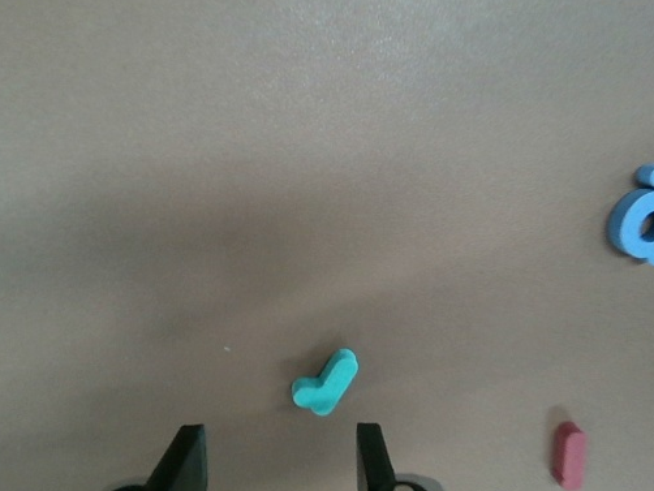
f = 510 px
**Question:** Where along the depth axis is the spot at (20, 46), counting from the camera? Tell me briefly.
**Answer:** It's 0.154 metres away.

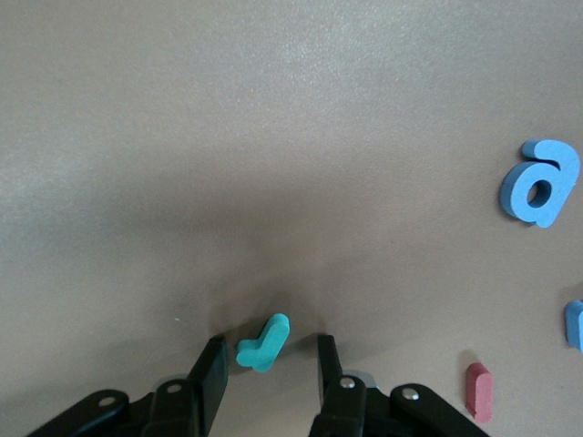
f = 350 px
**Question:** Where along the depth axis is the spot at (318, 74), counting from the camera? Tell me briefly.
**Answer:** It's 0.131 metres away.

